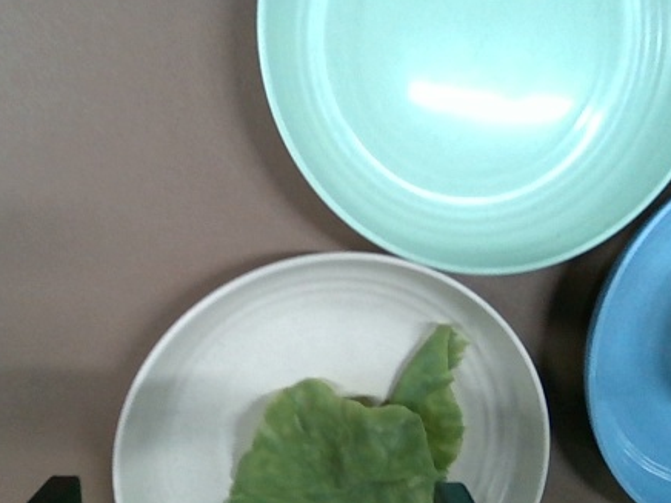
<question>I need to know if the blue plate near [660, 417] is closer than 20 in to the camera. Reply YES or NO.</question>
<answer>YES</answer>
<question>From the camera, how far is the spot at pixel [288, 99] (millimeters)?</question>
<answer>240 mm</answer>
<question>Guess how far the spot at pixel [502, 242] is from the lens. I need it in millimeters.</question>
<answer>270 mm</answer>
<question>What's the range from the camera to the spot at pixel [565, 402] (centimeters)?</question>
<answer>30.8 cm</answer>
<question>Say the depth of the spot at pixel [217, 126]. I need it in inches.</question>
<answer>10.2 in</answer>
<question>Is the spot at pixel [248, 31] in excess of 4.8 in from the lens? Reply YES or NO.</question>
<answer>YES</answer>
